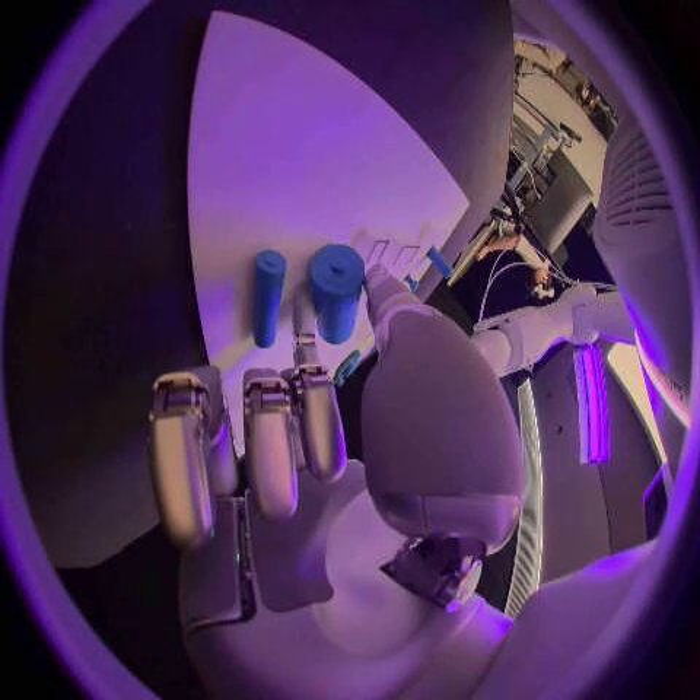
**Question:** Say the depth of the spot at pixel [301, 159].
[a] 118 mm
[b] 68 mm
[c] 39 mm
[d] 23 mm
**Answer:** [b]

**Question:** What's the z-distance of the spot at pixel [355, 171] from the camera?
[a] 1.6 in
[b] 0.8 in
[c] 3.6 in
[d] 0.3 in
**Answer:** [c]

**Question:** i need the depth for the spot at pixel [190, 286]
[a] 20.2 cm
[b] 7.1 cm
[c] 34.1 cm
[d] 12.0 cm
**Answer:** [b]

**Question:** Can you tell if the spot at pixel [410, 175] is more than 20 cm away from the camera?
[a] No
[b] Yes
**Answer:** [a]

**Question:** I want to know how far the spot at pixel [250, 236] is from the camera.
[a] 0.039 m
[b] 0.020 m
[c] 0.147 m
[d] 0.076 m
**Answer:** [d]

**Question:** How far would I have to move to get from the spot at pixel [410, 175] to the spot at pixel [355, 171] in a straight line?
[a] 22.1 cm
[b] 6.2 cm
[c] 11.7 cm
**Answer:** [b]

